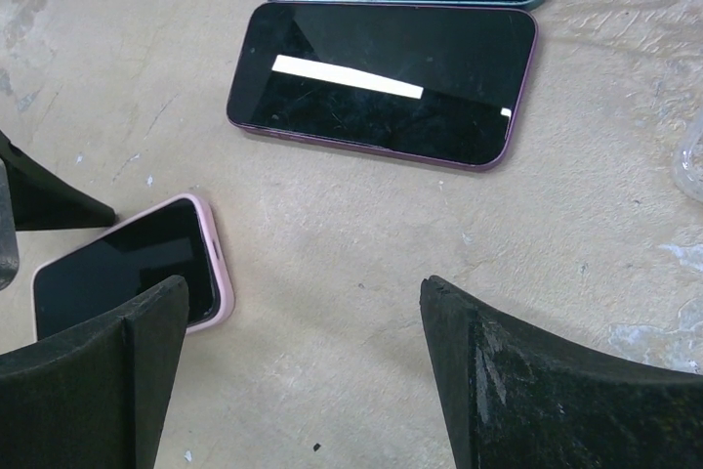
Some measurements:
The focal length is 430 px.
approach-axis distance from the fingertips to the pink phone case at pixel 201,205 = 80 mm
the pink phone case at pixel 201,205 left/right of gripper = Left
